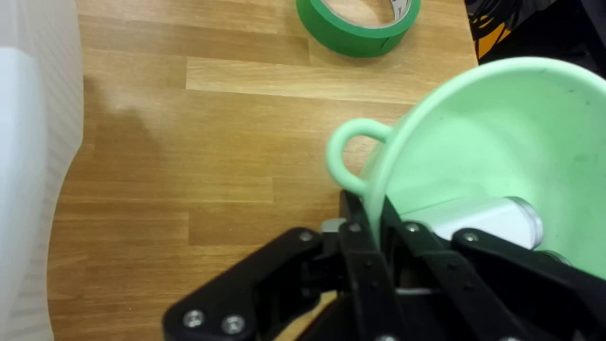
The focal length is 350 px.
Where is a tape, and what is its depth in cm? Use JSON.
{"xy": [352, 39], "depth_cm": 26.3}
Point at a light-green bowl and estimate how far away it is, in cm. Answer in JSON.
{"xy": [502, 136], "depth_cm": 19.0}
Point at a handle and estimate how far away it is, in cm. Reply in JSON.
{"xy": [360, 127], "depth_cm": 16.2}
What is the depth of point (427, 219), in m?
0.175
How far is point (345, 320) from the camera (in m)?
0.085
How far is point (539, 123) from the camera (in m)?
0.182
